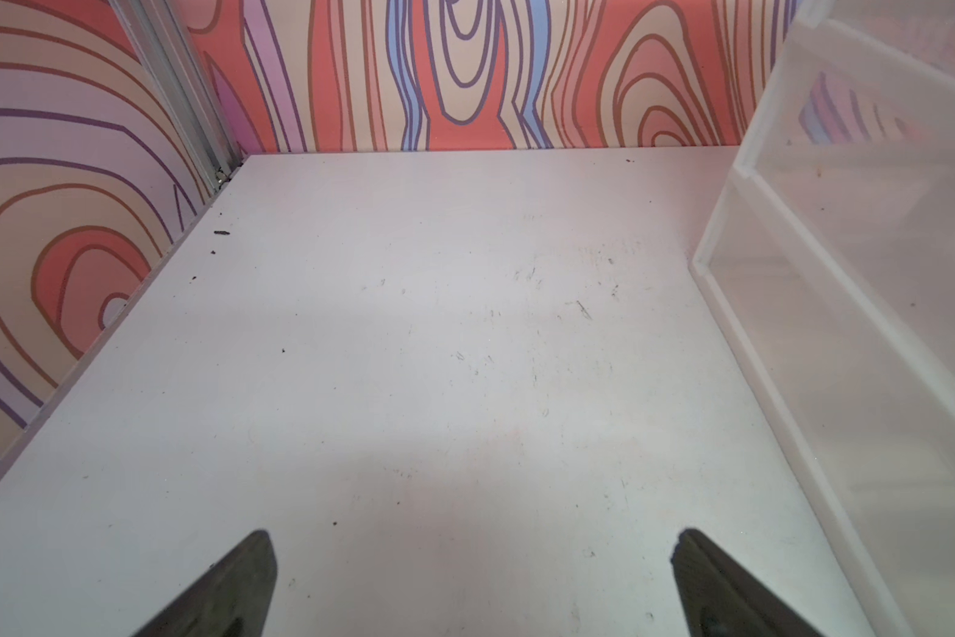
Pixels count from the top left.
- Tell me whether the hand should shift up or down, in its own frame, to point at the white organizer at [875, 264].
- You'd move up.
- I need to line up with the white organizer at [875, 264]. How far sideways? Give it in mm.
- From here, 152 millimeters to the right.
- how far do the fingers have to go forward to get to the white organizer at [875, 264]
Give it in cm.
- 9 centimeters ahead.
